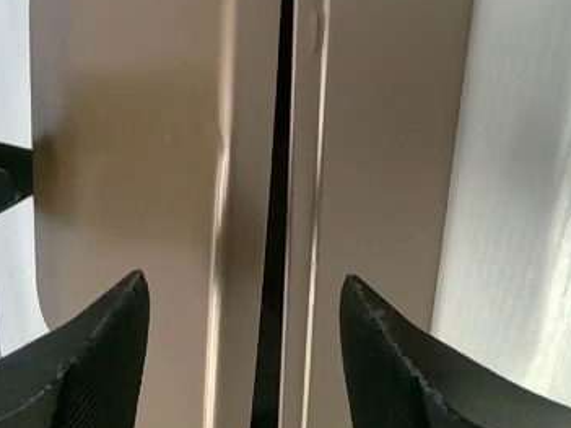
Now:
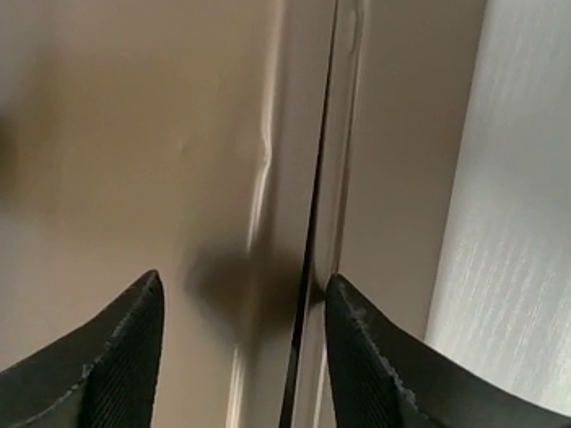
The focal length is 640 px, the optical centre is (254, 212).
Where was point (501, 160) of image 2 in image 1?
[497, 150]
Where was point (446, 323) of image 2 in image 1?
[453, 314]
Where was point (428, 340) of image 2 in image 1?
[441, 335]
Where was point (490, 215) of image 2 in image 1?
[490, 206]
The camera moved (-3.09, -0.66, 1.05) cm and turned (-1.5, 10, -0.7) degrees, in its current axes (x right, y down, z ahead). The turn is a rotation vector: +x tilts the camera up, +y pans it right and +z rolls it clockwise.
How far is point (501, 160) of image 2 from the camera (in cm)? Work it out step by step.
Same point in image 1: (497, 150)
Lens distortion: small
Without the rotation = (497, 150) rotated by (1.5, -10, 0.7) degrees = (377, 139)
Parallax in x = 377 − 501 = -124 px
Pixels from centre = 377 − 254 = 123 px
Depth = (focal length × move right − pixels from centre × move ahead) ÷ parallax = (640 × (-3.09) − 123 × 1.05) ÷ (-124) = (-1977.6 − 129.15) ÷ (-124) = -2106.75 ÷ (-124) = 17.0 cm
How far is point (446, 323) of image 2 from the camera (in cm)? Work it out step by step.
Same point in image 1: (453, 314)
Lens distortion: small
Without the rotation = (453, 314) rotated by (1.5, -10, 0.7) degrees = (334, 295)
Parallax in x = 334 − 446 = -112 px
Pixels from centre = 334 − 254 = 80 px
Depth = (focal length × move right − pixels from centre × move ahead) ÷ parallax = (640 × (-3.09) − 80 × 1.05) ÷ (-112) = (-1977.6 − 84) ÷ (-112) = -2061.6 ÷ (-112) = 18.4 cm
